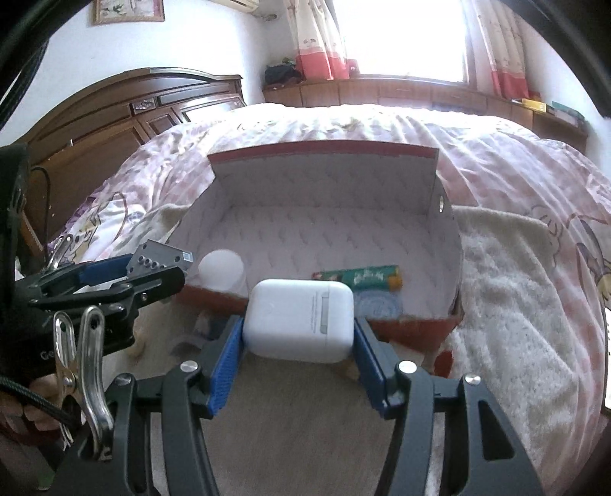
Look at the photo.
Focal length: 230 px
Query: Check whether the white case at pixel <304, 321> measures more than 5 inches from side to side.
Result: no
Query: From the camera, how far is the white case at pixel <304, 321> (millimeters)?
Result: 104
